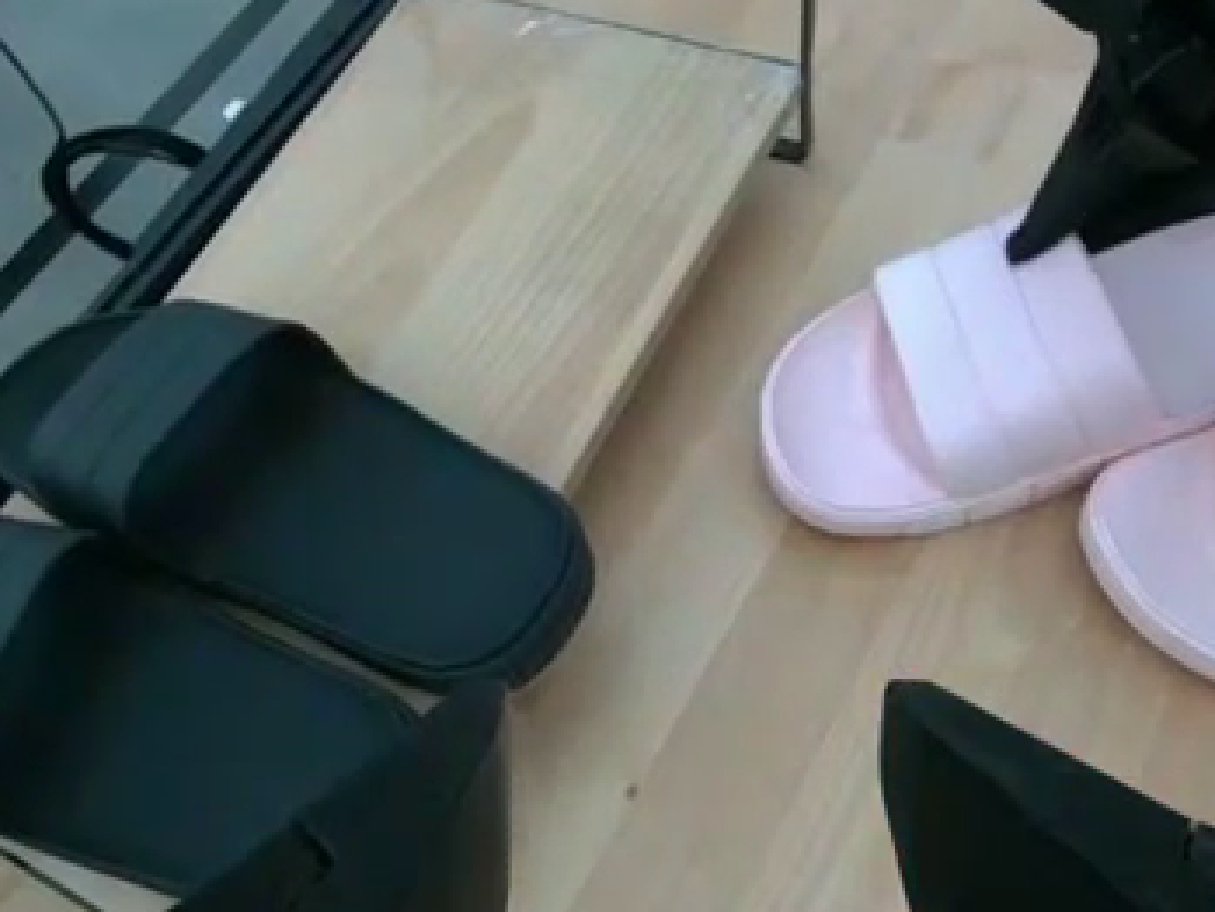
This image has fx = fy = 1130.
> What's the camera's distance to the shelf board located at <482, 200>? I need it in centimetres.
46 cm
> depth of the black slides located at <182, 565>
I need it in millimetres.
358 mm
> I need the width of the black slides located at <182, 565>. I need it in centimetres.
9 cm
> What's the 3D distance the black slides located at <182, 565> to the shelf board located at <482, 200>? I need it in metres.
0.19 m
